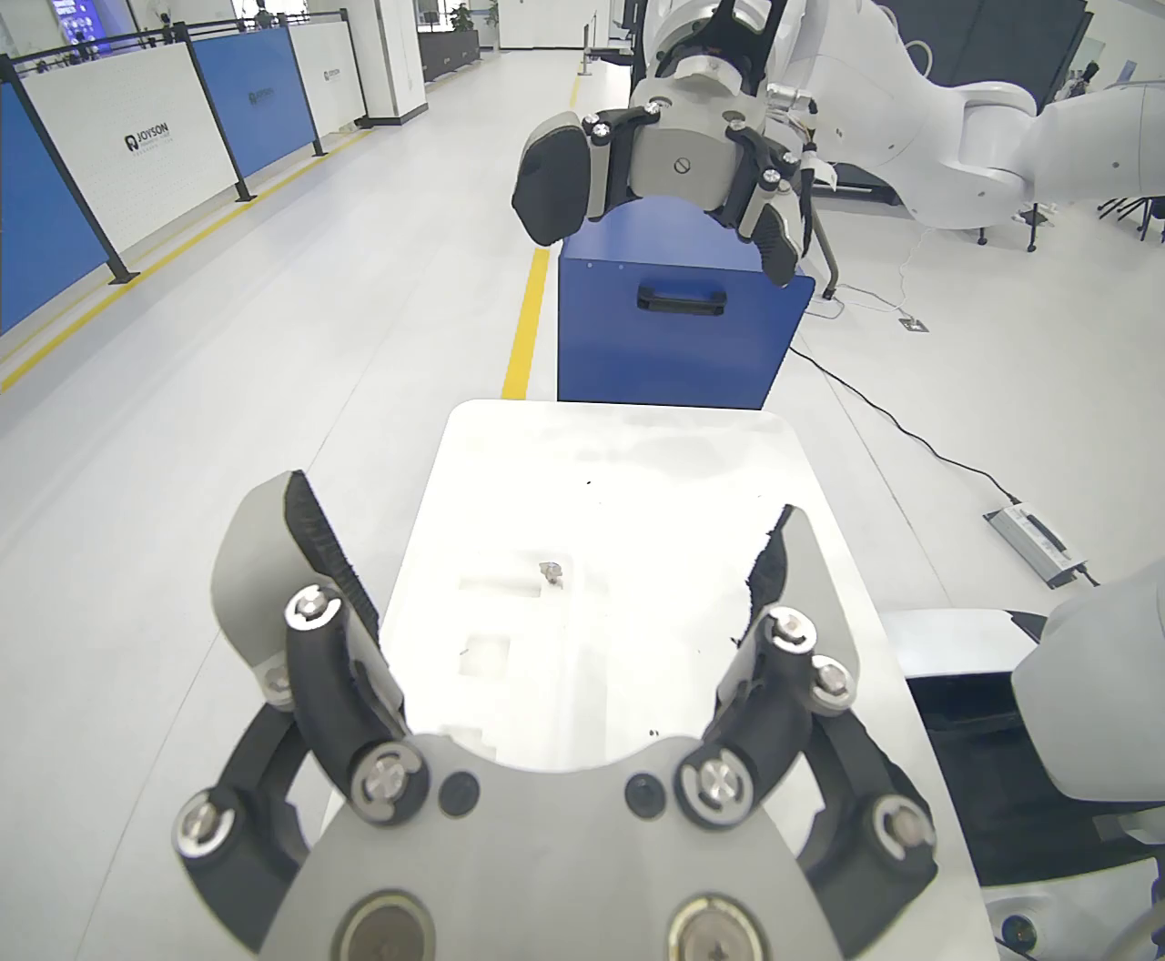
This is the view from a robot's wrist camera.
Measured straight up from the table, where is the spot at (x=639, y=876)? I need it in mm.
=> ~420mm
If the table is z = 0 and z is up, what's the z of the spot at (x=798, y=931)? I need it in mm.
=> ~419mm
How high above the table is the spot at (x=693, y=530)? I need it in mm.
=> ~0mm
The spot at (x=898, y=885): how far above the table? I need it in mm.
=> ~413mm
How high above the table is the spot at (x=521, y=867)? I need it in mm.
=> ~419mm
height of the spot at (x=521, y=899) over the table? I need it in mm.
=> ~420mm
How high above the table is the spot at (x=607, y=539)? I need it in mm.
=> ~0mm
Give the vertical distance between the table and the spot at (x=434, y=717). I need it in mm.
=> ~30mm
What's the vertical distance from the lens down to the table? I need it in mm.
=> ~486mm
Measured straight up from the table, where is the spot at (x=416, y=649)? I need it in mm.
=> ~31mm
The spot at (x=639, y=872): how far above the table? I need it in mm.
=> ~420mm
